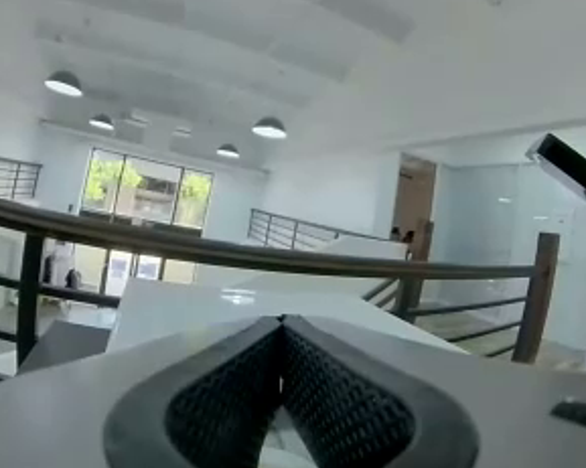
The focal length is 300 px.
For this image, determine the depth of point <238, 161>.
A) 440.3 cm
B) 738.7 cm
B)
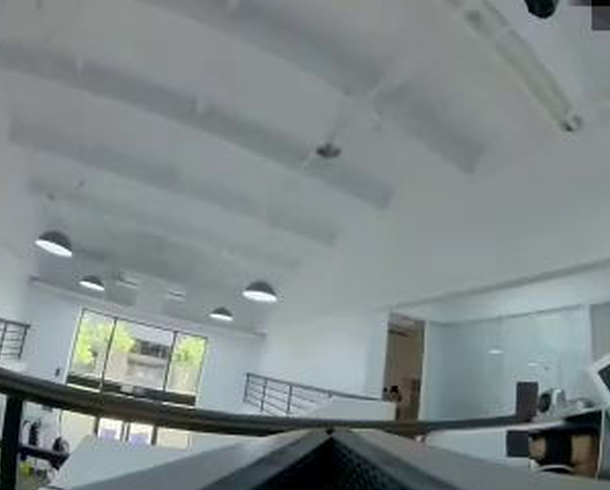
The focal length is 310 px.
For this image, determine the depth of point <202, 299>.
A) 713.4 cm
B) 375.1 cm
A)
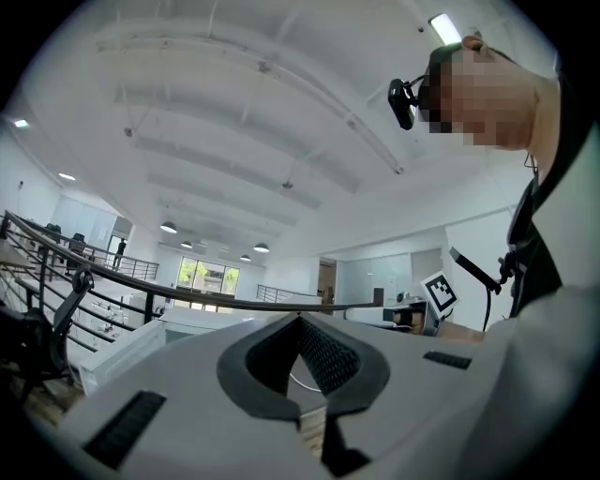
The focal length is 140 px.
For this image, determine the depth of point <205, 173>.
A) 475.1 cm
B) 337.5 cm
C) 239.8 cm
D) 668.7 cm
B)
